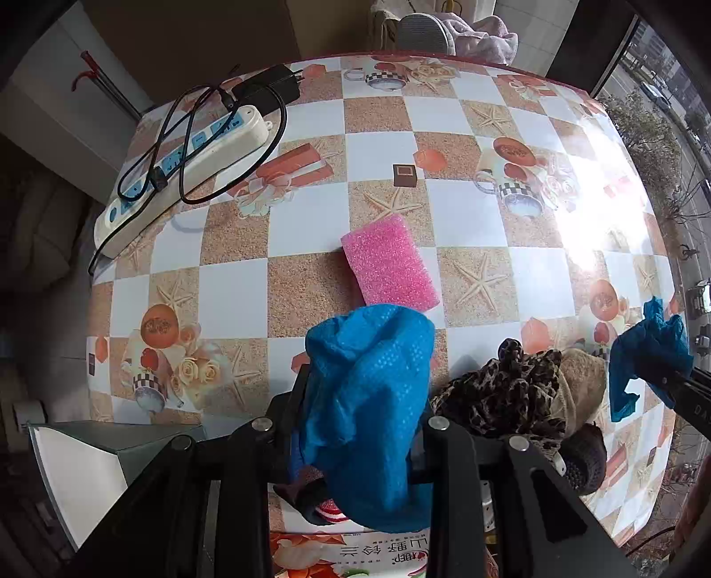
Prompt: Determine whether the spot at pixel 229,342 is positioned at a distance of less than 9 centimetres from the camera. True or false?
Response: False.

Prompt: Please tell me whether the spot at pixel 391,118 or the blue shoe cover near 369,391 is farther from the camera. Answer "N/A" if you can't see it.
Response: The spot at pixel 391,118.

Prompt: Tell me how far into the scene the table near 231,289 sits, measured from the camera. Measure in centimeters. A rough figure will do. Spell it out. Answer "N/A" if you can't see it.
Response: Twenty-one centimetres.

